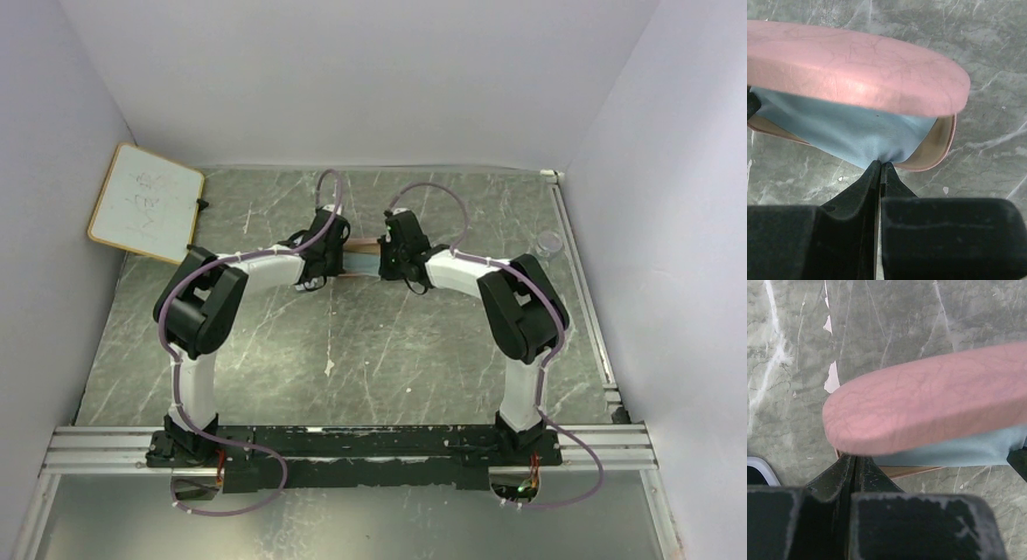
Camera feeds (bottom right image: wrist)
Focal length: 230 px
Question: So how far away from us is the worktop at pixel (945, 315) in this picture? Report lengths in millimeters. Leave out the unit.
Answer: 162

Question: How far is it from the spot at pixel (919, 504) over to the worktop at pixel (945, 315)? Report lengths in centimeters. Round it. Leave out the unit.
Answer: 16

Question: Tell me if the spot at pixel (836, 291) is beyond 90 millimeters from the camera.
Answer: Yes.

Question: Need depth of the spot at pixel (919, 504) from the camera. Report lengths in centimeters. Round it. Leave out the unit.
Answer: 3

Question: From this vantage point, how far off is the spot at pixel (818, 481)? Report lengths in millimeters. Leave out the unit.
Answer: 83

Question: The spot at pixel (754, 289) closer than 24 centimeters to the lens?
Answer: Yes.

